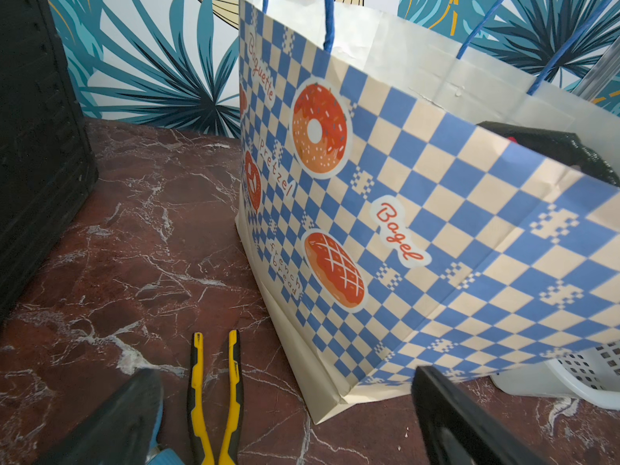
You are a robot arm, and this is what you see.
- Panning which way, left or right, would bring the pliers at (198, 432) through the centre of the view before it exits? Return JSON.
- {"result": "left"}
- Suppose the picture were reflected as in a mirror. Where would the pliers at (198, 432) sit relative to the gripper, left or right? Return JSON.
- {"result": "right"}
